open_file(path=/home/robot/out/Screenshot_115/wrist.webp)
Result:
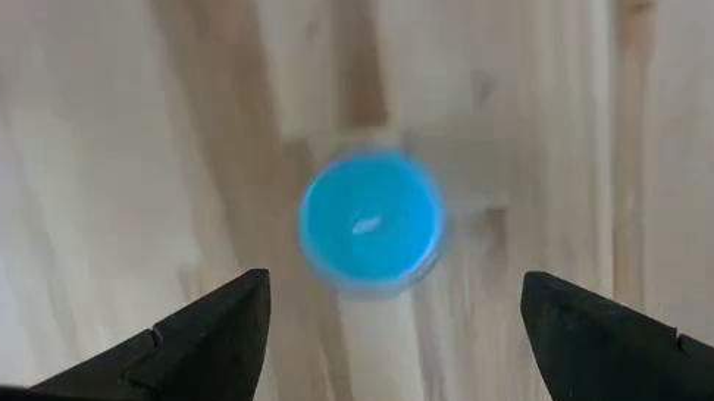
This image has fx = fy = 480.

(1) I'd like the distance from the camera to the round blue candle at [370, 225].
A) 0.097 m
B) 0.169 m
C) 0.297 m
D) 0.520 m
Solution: B) 0.169 m
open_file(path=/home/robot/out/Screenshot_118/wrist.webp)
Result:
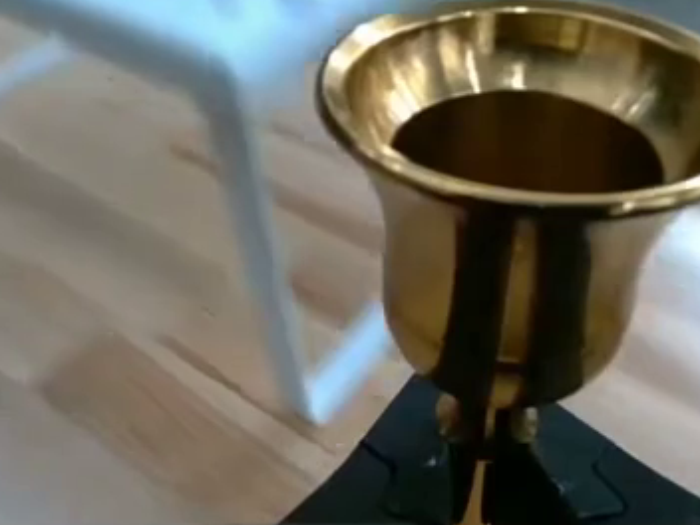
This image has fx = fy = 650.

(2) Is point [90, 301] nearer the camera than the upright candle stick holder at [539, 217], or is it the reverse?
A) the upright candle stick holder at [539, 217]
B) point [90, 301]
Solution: A) the upright candle stick holder at [539, 217]
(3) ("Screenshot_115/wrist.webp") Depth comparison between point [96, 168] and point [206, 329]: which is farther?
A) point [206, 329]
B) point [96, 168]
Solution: B) point [96, 168]
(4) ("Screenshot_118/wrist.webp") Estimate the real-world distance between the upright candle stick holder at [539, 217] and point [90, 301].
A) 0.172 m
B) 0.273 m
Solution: B) 0.273 m
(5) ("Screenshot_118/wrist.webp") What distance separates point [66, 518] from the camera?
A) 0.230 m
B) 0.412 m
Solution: A) 0.230 m
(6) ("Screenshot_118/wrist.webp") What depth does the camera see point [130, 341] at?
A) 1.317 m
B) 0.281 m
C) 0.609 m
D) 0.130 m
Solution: B) 0.281 m
